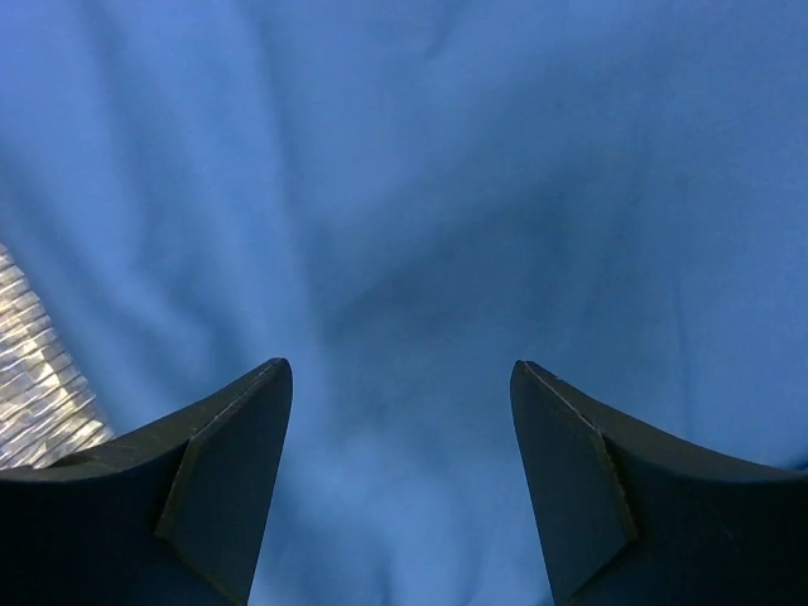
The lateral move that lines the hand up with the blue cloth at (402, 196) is 0.3 centimetres to the right.
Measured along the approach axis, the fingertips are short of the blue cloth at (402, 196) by 5.2 centimetres.
